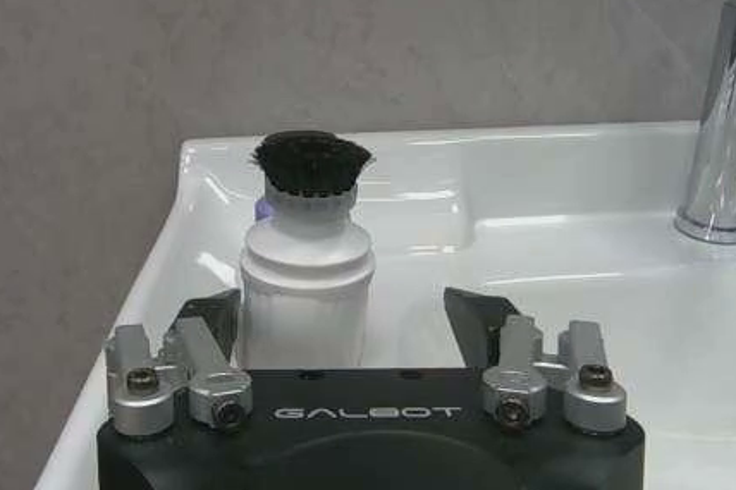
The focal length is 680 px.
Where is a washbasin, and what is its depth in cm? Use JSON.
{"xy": [729, 339], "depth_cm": 44.0}
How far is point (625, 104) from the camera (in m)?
0.533
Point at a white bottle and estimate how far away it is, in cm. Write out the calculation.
Position in the image: (305, 265)
Opposite edges: (240, 274), (369, 278)
Apparent size = sqrt((369 - 240)^2 + (278 - 274)^2) = 129 px
True size: about 3.6 cm
Depth = focal length * true size / apparent size = 680 * 3.6 / 129 = 19.0 cm
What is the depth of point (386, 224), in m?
0.481
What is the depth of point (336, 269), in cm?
18.1
